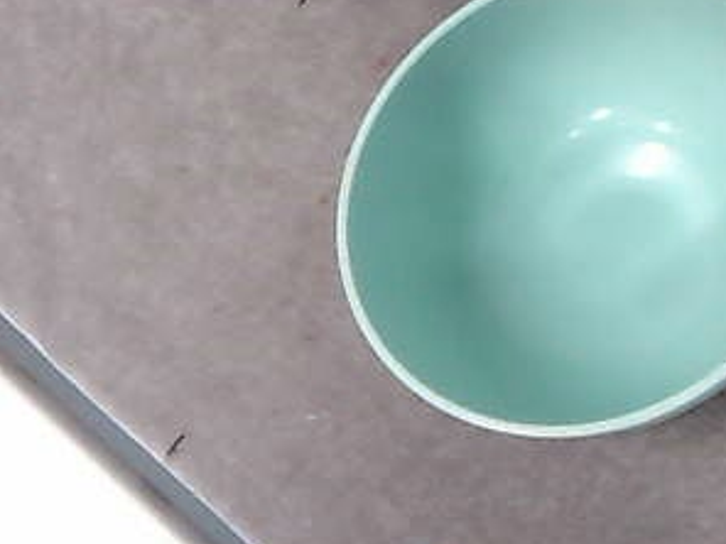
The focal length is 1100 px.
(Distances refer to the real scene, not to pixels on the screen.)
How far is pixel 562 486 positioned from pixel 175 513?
0.402 ft

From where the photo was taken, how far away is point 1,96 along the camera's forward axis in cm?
43.3

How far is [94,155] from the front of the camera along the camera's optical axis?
1.321ft

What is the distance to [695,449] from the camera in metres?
0.280

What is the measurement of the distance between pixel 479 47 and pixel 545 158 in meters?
0.041

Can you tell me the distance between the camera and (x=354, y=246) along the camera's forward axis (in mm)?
279

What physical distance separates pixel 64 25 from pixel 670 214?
24.8 cm

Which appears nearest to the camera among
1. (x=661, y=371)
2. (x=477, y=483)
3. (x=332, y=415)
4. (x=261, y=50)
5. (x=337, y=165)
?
(x=661, y=371)

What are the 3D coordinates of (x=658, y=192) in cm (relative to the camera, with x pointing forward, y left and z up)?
(30.2, -8.1, 2.2)

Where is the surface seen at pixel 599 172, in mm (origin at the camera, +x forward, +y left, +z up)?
(310, -66, 28)

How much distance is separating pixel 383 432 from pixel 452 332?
0.043 metres

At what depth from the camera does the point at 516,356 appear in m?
0.297

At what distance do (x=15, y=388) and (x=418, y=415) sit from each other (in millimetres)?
149

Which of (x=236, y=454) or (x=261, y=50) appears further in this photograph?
(x=261, y=50)

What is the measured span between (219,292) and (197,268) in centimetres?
1.3

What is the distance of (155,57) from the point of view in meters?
0.405

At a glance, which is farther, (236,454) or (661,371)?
(236,454)

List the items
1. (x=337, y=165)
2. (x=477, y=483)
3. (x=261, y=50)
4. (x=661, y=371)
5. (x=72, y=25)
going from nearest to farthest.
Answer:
(x=661, y=371), (x=477, y=483), (x=337, y=165), (x=261, y=50), (x=72, y=25)

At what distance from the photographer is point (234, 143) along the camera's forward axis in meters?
0.378

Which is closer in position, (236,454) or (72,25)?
(236,454)

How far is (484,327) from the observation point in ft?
0.994

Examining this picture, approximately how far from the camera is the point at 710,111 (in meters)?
0.286

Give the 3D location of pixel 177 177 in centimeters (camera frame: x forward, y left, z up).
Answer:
(38.4, 6.3, 3.2)
